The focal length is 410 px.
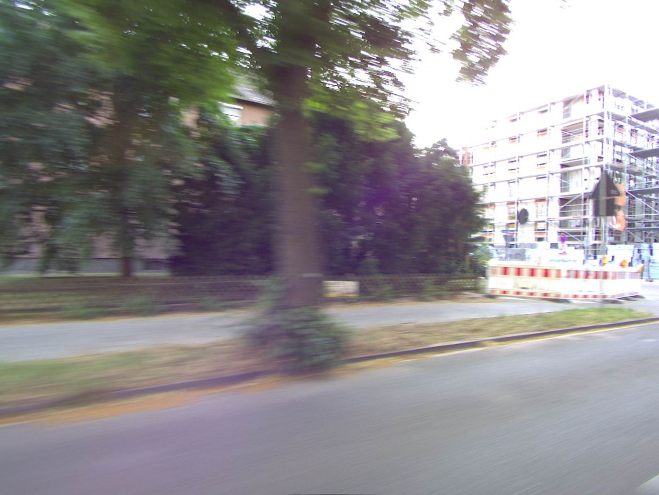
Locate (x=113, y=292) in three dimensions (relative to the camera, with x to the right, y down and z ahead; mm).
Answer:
(-5199, 1049, 9831)

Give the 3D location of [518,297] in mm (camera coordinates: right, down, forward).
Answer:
(5756, 1450, 12302)

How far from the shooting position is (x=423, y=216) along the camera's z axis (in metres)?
12.7

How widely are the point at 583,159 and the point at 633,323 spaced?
32363mm

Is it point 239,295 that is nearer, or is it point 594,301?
point 239,295

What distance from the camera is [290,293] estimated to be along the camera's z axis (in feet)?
18.6

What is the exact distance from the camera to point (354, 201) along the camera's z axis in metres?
12.6

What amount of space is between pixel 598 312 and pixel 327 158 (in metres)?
8.01

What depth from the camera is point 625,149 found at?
33.8 meters

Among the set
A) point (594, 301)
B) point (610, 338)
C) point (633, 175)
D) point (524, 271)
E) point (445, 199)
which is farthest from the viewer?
point (633, 175)

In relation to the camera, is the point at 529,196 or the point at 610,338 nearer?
the point at 610,338

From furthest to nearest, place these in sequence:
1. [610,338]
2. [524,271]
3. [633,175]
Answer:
[633,175] → [524,271] → [610,338]

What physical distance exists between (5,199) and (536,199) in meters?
38.9

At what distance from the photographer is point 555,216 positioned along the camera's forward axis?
36.2m

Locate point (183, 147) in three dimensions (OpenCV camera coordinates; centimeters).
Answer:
(-368, -241, 1027)

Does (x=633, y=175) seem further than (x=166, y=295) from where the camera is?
Yes

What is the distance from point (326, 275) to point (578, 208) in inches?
1351

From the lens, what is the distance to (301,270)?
566cm

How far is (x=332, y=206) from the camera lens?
1349cm

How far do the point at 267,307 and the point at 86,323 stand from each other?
359cm

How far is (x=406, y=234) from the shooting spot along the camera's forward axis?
13.1 m

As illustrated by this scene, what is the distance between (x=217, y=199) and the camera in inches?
458

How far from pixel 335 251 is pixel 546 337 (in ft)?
20.4
